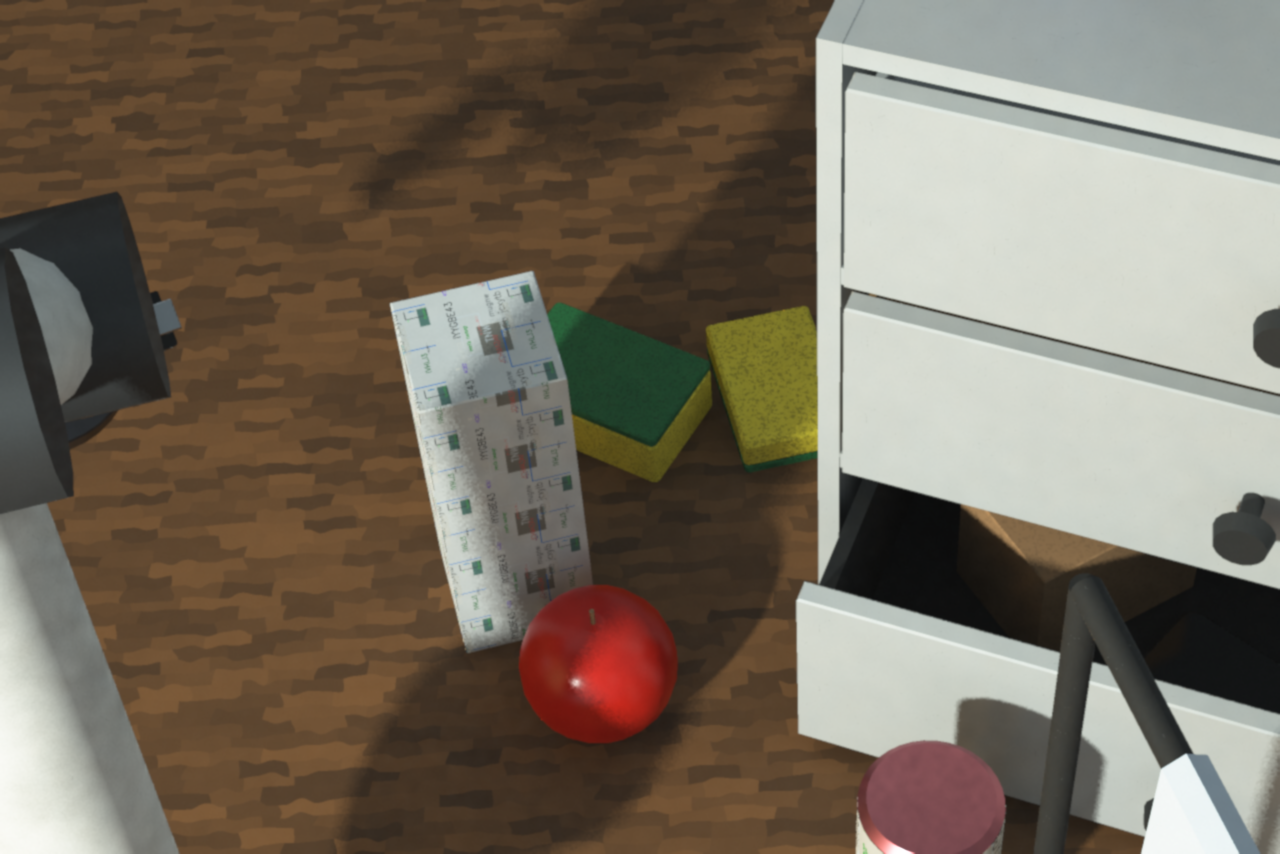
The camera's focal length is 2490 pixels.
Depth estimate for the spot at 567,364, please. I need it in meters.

1.39

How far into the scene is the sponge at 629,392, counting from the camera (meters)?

1.38

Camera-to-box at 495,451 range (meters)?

1.20

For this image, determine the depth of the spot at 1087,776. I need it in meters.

1.19

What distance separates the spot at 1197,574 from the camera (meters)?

1.31

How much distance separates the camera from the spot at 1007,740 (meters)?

1.19

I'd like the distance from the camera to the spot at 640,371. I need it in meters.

1.39

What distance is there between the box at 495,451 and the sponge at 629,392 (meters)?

0.19

